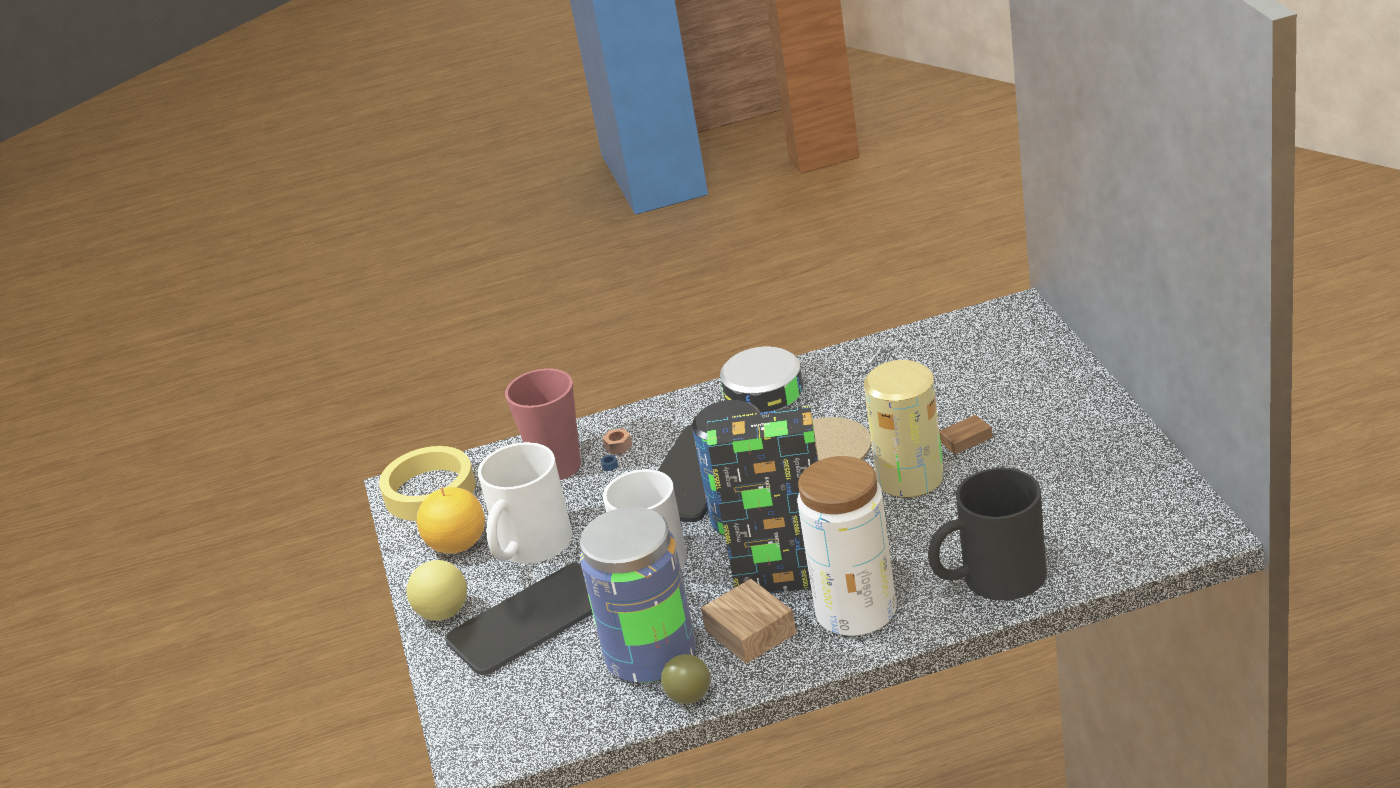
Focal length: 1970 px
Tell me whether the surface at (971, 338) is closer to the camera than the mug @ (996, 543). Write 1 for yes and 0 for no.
0
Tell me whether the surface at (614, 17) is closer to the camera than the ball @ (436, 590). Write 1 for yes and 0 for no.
0
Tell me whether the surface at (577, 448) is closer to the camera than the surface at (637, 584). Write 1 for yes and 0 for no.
0
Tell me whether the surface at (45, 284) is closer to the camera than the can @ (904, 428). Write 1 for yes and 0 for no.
0
